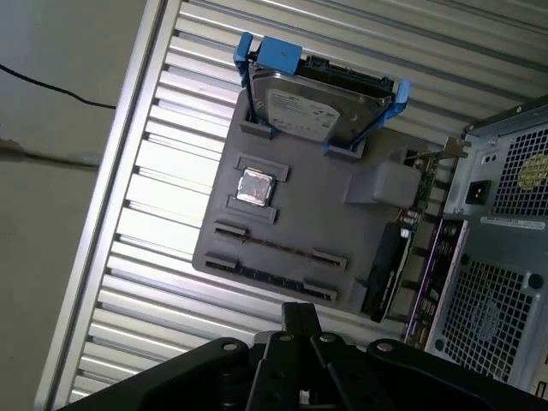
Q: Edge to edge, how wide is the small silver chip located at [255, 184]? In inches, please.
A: 1.4 in
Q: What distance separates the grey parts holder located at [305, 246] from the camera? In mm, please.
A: 371 mm
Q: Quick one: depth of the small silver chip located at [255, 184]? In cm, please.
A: 35.9 cm
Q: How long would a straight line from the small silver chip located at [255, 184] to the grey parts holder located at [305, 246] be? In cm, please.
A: 8.6 cm
